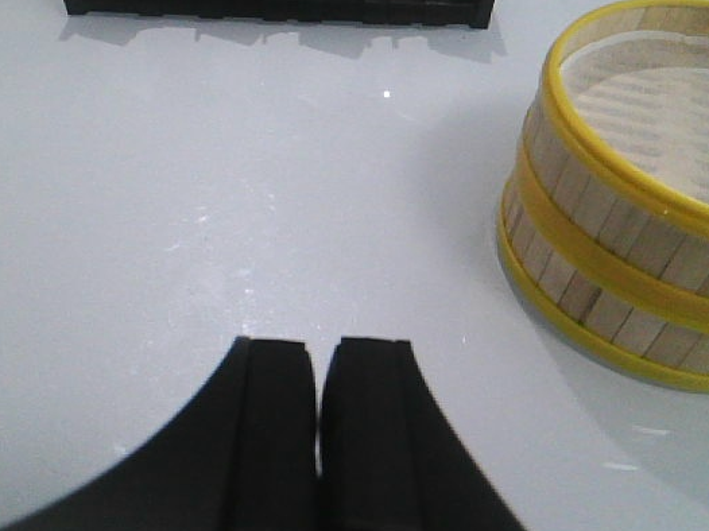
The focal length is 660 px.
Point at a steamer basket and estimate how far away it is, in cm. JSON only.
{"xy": [626, 208], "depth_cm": 32.9}
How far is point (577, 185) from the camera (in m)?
0.351
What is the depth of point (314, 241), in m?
0.451
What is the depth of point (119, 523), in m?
0.068
